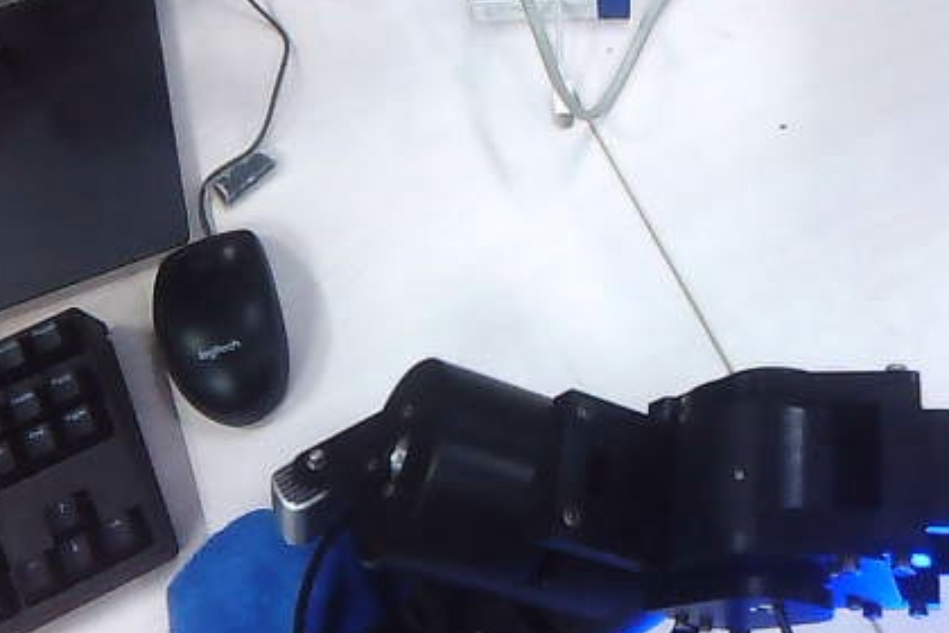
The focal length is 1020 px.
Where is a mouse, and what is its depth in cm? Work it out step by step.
Location: (220, 326)
Edges: (198, 240), (244, 427)
Size in pixels = √((244 − 198)² + (427 − 240)²) = 193 px
Actual size ≈ 10.6 cm
Depth = focal length × actual size ÷ size in pixels = 1020 × 10.6 ÷ 193 = 56.0 cm
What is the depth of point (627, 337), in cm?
53.9
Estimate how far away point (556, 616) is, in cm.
34.0
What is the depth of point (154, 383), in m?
0.541
